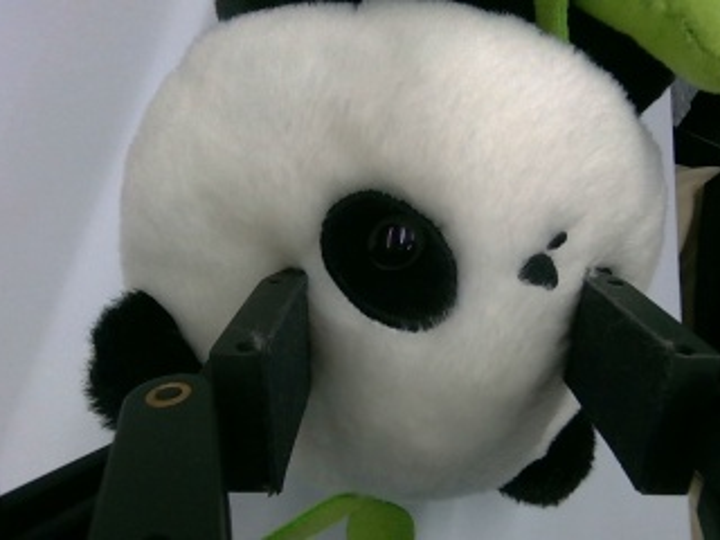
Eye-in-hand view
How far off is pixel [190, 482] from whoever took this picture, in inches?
I'd estimate 2.0 inches.
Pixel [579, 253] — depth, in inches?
Pixel [579, 253] sits about 3.3 inches away.
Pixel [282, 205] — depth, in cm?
Its depth is about 8.8 centimeters.
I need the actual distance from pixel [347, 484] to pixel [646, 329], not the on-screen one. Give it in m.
roughly 0.070 meters
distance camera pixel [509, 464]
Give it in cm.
Pixel [509, 464] sits about 9.7 centimeters away.
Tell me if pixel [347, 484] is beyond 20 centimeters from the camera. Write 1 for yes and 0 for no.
0
